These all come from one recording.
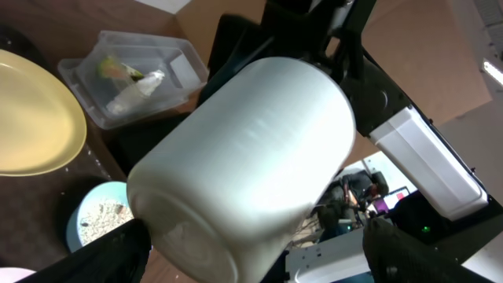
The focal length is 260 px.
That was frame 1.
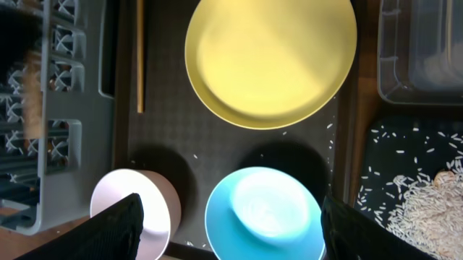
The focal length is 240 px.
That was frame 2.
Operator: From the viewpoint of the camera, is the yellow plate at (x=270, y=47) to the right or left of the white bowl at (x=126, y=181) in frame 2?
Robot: right
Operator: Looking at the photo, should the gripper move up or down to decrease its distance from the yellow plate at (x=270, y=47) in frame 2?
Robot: up
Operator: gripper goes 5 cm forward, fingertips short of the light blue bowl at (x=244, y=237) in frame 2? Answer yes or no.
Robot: yes
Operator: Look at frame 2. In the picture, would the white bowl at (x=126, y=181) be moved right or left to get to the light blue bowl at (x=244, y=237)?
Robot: right
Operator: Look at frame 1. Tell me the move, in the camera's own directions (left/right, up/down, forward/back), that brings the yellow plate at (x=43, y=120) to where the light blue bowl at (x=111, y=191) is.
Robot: 8.8 cm right / 10.4 cm down / 1.9 cm forward
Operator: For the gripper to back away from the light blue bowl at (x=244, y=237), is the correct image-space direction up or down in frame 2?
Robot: up
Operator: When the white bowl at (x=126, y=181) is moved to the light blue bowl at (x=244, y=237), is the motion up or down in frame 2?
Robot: down
